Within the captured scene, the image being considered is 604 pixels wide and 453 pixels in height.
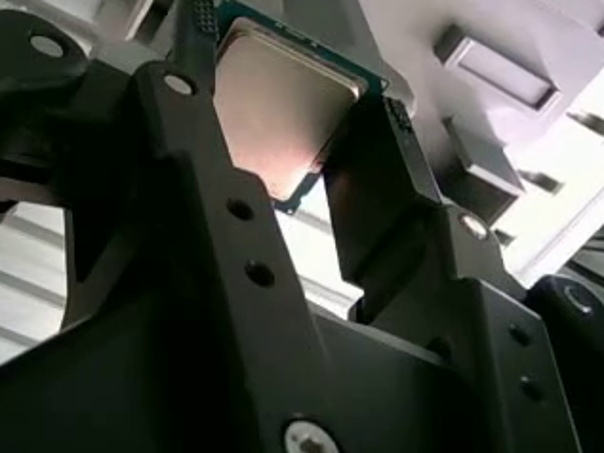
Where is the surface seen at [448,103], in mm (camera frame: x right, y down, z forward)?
(70, -59, 366)

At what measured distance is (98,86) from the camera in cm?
10.9

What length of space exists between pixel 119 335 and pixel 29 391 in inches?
0.45

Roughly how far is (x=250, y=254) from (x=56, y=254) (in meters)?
0.352

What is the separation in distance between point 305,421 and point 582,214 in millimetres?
385

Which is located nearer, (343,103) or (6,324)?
(343,103)

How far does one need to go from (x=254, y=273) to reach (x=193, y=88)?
0.040m

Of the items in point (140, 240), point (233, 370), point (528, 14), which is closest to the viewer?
point (233, 370)

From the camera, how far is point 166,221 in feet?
0.289

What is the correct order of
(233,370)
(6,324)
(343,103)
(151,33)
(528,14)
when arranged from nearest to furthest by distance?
(233,370) → (343,103) → (151,33) → (528,14) → (6,324)

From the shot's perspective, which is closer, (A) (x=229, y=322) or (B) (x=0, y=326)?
(A) (x=229, y=322)

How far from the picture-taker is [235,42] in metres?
0.139

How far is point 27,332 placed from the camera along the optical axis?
442 mm

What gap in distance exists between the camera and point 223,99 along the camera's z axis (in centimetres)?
14.6

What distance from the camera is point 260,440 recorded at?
6.4 centimetres

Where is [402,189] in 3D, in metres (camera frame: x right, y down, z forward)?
(0.017, -0.007, 0.132)

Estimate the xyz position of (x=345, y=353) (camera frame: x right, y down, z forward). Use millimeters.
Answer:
(5, 14, 87)

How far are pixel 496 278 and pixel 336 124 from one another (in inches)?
2.04

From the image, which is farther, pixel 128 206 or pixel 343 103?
pixel 343 103

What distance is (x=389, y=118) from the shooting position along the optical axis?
0.145 metres

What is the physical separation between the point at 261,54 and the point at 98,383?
8.7 cm

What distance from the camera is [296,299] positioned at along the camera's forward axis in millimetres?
82

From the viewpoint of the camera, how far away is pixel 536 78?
1.158 feet
